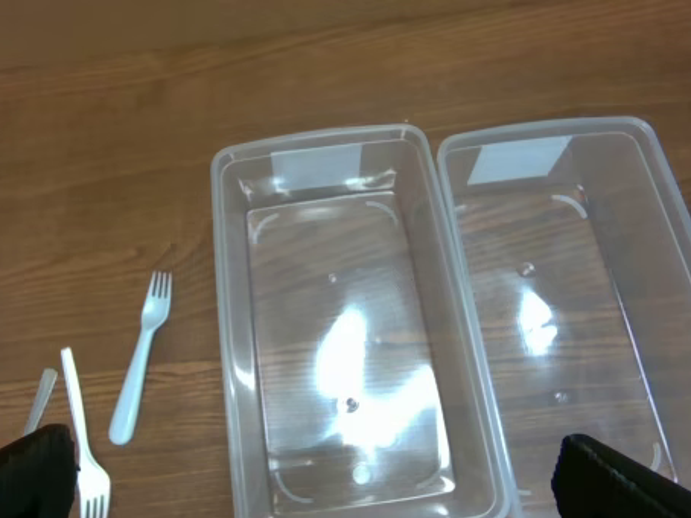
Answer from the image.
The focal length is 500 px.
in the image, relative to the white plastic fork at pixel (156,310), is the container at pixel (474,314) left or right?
Right.
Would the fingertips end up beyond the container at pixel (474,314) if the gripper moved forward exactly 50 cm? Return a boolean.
True
